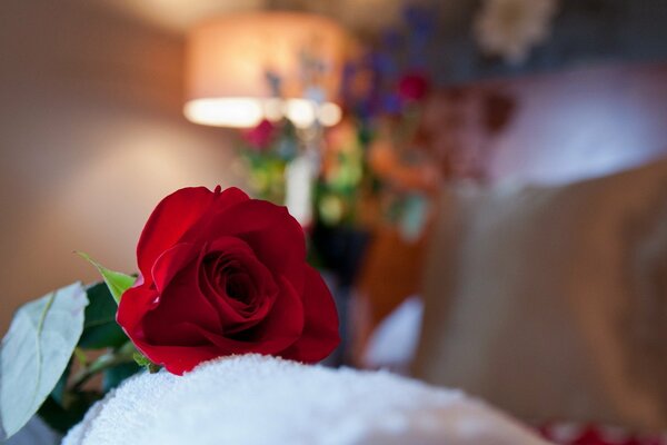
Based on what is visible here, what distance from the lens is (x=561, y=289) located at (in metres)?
1.17

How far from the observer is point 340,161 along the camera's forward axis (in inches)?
85.0

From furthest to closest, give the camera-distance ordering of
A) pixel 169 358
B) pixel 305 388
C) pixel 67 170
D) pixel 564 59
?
pixel 564 59, pixel 67 170, pixel 169 358, pixel 305 388

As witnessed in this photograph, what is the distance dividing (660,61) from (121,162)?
1661mm

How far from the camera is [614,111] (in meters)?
2.17

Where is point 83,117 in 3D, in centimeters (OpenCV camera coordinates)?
(-39, -16, 112)

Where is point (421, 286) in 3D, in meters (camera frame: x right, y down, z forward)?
(0.19, 0.13, 1.53)

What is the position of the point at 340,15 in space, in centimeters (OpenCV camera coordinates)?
(3, -78, 274)

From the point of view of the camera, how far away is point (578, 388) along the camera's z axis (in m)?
1.13

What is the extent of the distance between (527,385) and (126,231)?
0.87 meters

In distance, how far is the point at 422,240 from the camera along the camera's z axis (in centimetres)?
221

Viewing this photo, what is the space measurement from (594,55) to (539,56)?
0.18 metres

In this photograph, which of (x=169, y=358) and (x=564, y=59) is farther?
(x=564, y=59)

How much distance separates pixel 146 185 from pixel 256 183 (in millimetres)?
1351

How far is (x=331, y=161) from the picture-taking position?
2244 millimetres

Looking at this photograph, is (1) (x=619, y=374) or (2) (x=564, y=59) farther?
(2) (x=564, y=59)

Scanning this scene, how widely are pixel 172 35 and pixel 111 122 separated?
1.63 ft

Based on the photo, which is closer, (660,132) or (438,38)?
(660,132)

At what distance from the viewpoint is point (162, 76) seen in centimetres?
156

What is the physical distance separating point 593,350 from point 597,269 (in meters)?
0.13

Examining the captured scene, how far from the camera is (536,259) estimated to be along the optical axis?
122 cm

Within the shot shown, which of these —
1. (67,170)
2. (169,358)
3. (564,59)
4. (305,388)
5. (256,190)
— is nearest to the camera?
(305,388)

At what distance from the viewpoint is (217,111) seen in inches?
69.4
